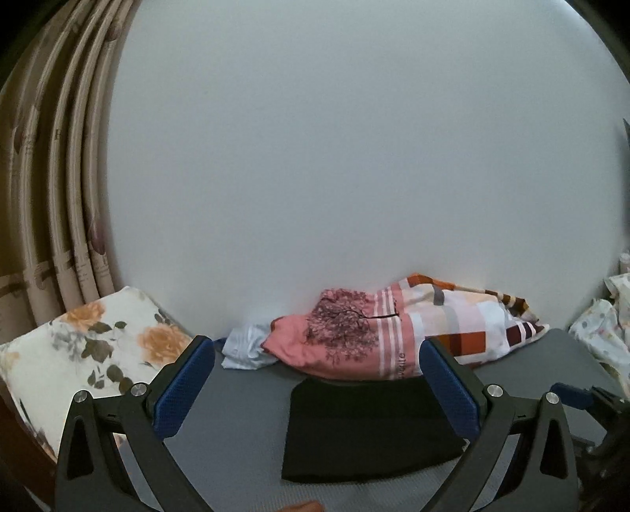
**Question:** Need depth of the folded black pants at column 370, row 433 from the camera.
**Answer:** ~32.9 cm.

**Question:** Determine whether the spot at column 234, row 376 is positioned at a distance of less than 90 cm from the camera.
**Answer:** Yes.

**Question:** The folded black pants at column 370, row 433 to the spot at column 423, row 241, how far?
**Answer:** ~47.0 cm.

